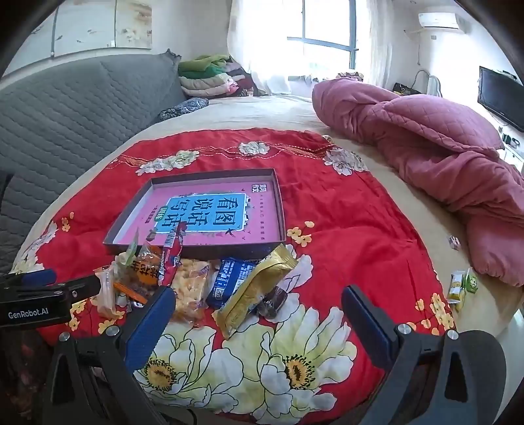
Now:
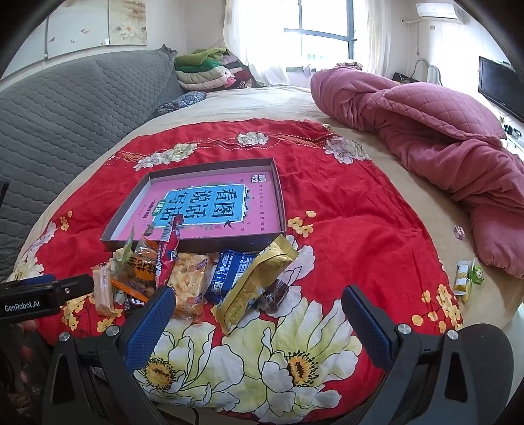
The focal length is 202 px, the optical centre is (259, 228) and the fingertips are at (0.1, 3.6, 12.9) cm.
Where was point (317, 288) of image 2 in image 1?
[314, 295]
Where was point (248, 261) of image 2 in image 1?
[249, 268]
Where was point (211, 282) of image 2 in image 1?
[212, 288]
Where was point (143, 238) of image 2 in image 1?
[146, 243]
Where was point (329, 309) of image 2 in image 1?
[325, 315]
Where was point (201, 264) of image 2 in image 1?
[203, 270]
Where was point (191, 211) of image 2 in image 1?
[193, 218]
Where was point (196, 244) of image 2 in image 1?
[198, 251]
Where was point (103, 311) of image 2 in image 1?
[105, 313]
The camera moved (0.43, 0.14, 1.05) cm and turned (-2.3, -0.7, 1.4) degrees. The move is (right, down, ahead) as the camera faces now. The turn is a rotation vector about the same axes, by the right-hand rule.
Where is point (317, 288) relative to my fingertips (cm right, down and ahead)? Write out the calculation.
Match in image 1: (314, 295)
Lens distortion: small
With the camera's turn undone = (314, 295) rotated by (2.3, 0.7, -1.4) degrees = (317, 285)
Parallax in y = 285 − 288 = -3 px, too small to triangulate
Depth ≈ 21.3 cm
Right of the camera ≈ 6.5 cm
Down from the camera ≈ 6.7 cm
Offset = (right, down, depth) − fingertips = (6.5, 6.7, 21.3) − (0.1, 3.6, 12.9) = (6.4, 3.1, 8.4) cm
Between the fingers? no
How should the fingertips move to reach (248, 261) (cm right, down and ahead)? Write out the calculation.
Match in image 1: (249, 268)
Lens distortion: small
With the camera's turn undone = (249, 268) rotated by (2.3, 0.7, -1.4) degrees = (252, 260)
Parallax in x = 252 − 248 = 4 px, too small to triangulate
Depth ≈ 24.2 cm
Right of the camera = (x − centre x) × depth / focal length = (248 − 259) × 24.2 / 202 = -1.3 cm
Down from the camera = (y − centre y) × depth / focal length = (261 − 228) × 24.2 / 202 = 4.0 cm
Offset = (right, down, depth) − fingertips = (-1.3, 4.0, 24.2) − (0.1, 3.6, 12.9) = (-1.4, 0.4, 11.3) cm
Between the fingers? no
